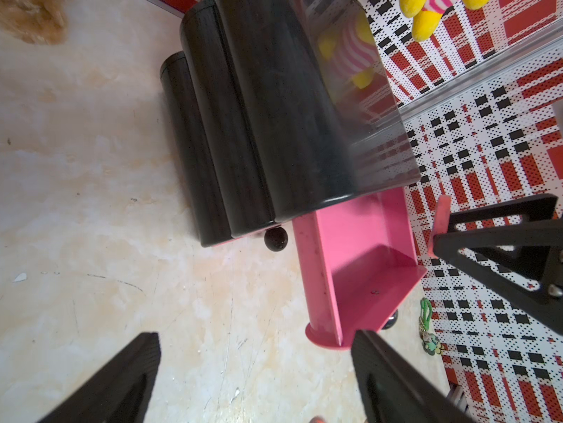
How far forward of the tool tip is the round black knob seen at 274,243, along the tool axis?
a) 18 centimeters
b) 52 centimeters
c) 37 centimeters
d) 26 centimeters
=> a)
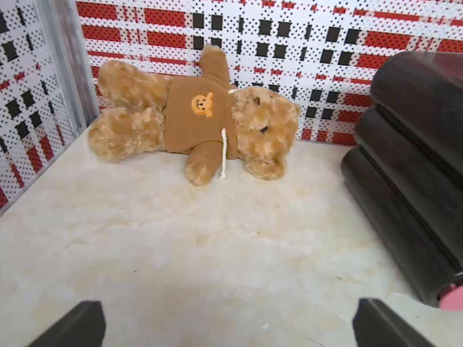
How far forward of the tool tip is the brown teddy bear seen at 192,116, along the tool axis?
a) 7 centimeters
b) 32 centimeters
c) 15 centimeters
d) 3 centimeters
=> b)
